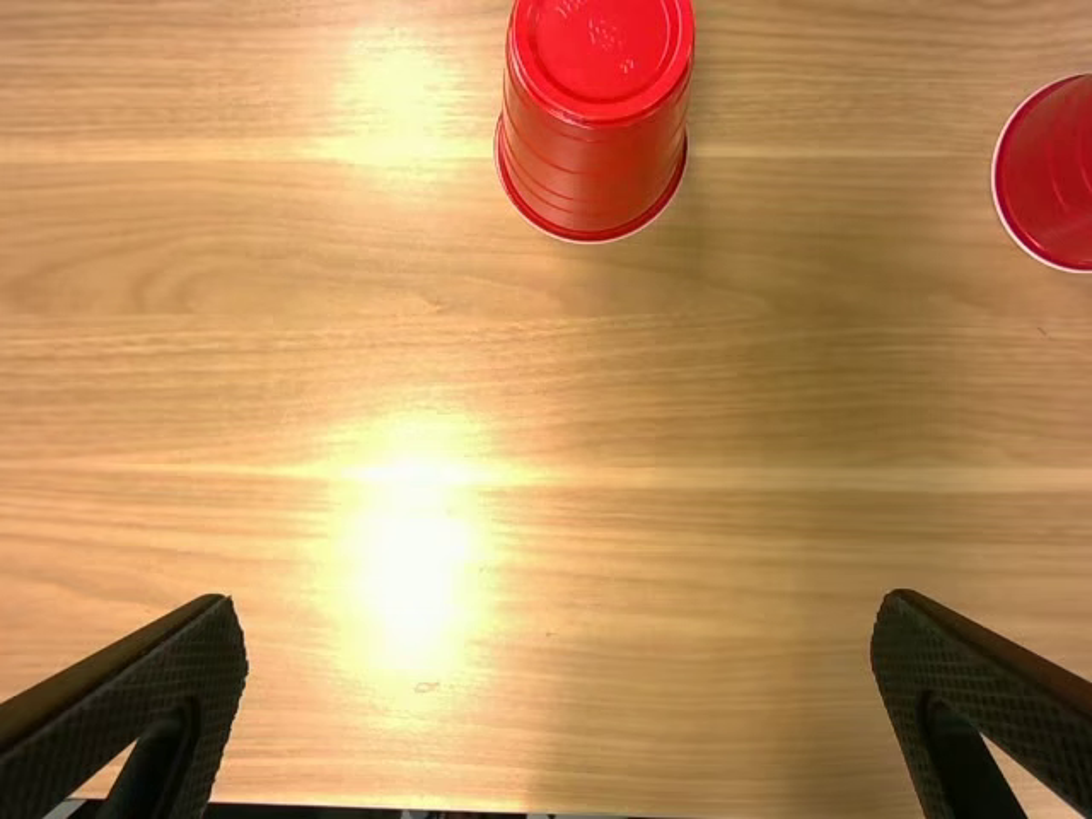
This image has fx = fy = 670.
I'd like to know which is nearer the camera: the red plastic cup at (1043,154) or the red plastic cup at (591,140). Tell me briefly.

Looks like the red plastic cup at (591,140).

